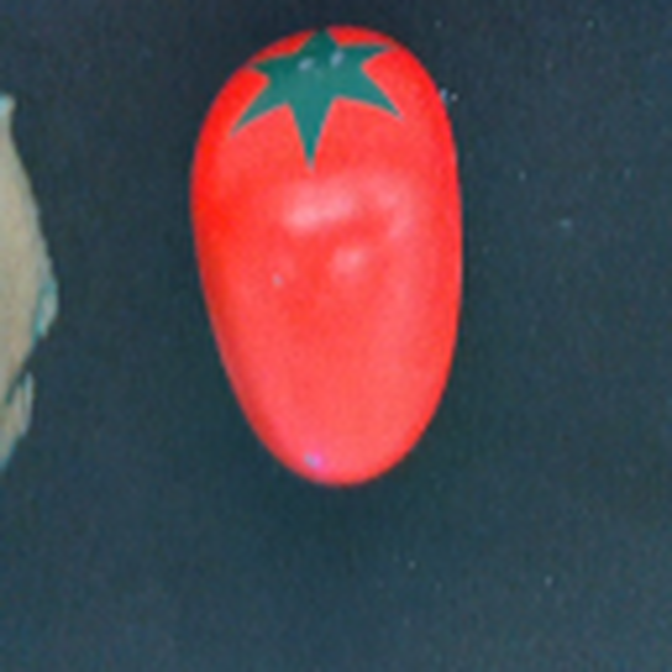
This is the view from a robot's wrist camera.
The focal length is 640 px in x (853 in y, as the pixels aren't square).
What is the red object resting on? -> The red toy tomato is on a dark surface.
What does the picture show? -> A shiny red toy tomato with a green star-shaped top lies on a dark surface, with part of a beige object at the left edge.
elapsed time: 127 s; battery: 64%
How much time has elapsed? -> 127 seconds have elapsed.
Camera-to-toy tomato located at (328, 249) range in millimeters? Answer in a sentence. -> The depth is 110 mm.
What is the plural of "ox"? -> Oxen
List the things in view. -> Toy tomato, part of a beige object, dark surface
